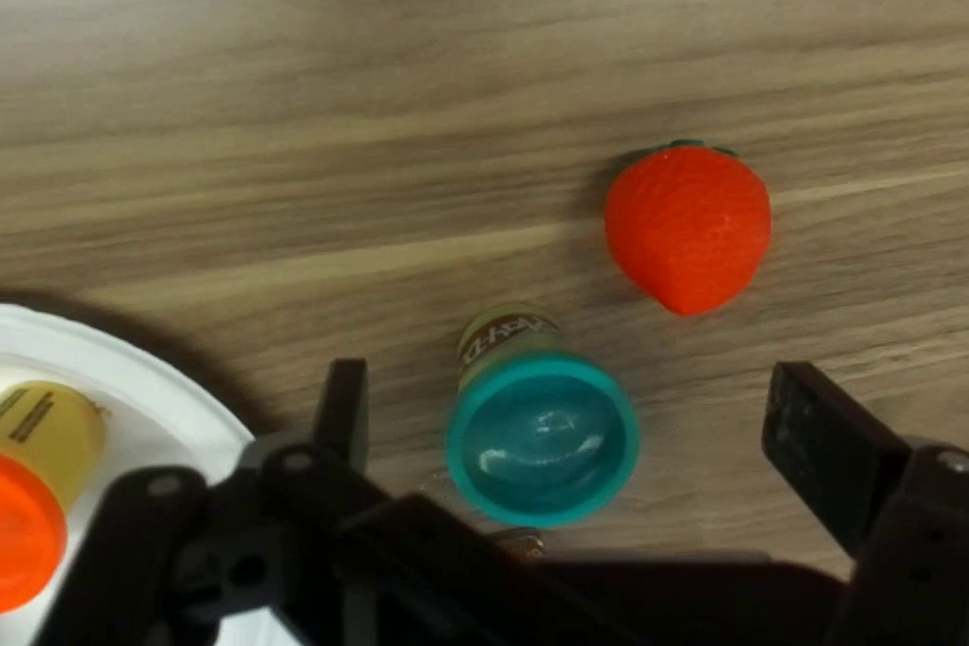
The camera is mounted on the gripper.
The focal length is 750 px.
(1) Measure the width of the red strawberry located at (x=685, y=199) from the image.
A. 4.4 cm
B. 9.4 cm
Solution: A
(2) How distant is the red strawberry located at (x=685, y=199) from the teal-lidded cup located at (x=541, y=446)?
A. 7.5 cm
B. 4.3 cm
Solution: A
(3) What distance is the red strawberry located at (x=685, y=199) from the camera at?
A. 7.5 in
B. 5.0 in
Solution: A
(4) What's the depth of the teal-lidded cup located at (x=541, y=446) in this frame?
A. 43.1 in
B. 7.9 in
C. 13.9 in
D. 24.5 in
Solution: B
